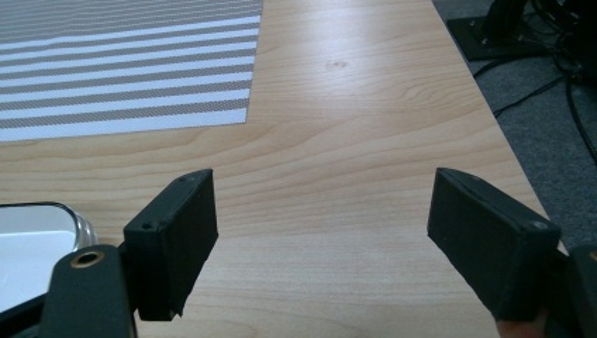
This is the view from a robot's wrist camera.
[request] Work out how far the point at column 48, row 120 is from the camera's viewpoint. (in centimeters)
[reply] 24.9
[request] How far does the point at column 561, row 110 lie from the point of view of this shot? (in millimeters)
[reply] 1041
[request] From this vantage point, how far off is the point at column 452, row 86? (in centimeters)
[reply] 22.1
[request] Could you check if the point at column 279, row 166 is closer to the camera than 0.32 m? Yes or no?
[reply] Yes.
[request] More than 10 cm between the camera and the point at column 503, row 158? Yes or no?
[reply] Yes.
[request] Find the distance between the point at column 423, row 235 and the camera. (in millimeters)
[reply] 160
